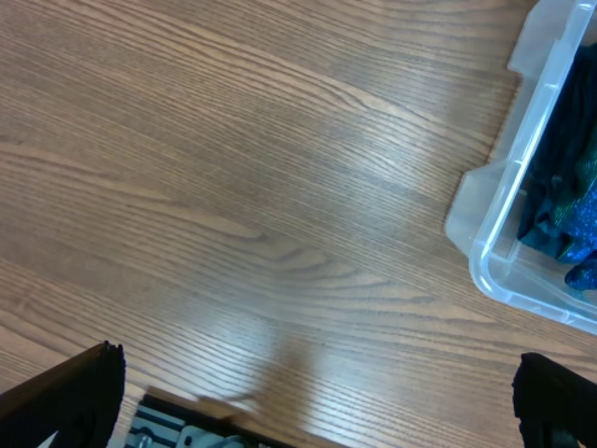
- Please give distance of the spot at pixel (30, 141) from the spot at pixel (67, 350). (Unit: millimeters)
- ~216 mm
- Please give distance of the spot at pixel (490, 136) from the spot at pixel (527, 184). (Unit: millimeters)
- ~58 mm
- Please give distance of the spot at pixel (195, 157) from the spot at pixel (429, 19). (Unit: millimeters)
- ~256 mm
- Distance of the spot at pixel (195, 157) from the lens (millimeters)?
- ~397 mm
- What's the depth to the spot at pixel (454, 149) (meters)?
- ~0.382 m
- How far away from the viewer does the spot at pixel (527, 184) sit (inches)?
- ~14.2 in
